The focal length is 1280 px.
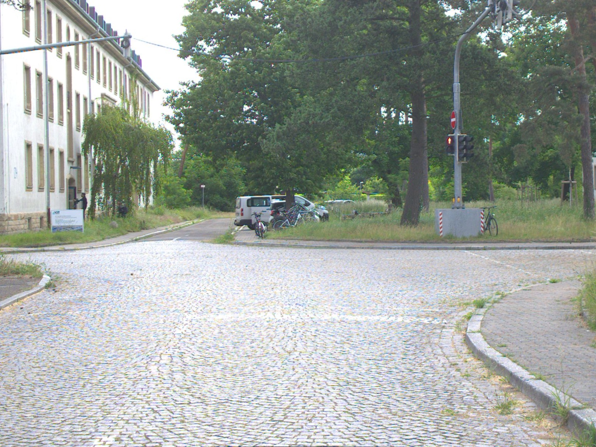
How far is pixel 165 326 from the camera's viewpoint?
611 inches

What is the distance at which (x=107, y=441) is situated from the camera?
8207 mm

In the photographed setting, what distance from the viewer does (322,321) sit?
16012 millimetres

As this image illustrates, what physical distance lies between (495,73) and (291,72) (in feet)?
53.1

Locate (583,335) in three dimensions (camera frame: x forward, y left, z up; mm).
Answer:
(13426, -3008, -1174)

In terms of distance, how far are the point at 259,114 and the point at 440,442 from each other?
2033 inches

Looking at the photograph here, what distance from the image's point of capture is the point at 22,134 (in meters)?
54.0

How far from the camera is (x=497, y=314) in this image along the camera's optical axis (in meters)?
16.1

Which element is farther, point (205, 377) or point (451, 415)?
point (205, 377)

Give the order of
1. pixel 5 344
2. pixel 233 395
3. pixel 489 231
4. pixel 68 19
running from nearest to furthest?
pixel 233 395 < pixel 5 344 < pixel 489 231 < pixel 68 19

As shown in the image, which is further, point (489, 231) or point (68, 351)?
point (489, 231)

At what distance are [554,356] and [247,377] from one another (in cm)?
290

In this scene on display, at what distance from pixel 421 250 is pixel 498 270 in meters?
8.50

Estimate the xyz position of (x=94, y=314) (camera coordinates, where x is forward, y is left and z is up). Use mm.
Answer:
(17573, 2810, -1247)

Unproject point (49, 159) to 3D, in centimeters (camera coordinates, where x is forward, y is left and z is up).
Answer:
(5992, 1168, 296)

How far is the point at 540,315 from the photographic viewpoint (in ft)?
52.2

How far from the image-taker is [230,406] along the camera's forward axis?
30.9 feet

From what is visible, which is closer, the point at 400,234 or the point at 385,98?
the point at 400,234

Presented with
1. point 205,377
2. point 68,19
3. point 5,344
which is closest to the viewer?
point 205,377

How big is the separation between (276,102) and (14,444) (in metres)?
51.8

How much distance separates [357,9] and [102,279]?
74.0 ft

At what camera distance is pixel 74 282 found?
2433 centimetres

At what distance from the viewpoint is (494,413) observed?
940cm
